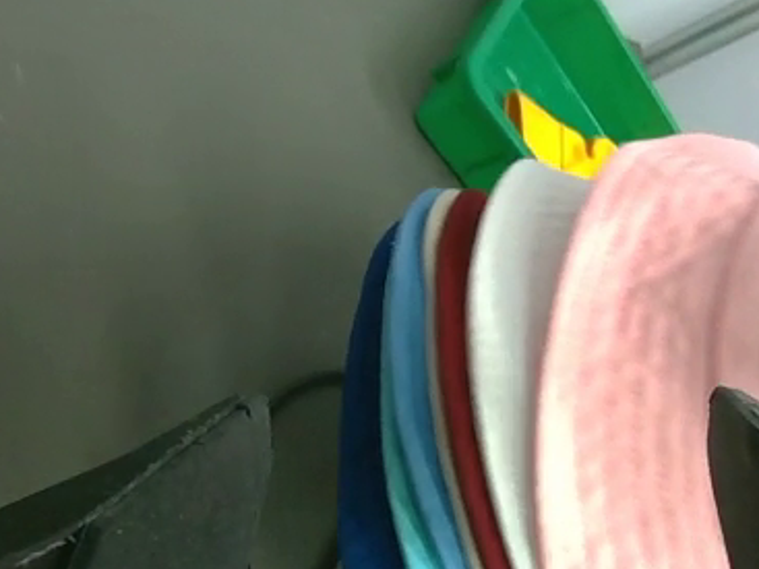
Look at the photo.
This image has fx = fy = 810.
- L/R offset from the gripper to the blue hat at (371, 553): Left 32 mm.
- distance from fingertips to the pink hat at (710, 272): 113 mm.
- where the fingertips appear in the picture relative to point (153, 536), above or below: Above.
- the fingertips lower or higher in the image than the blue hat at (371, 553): Higher.
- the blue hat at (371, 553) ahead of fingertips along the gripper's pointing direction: 12 mm.
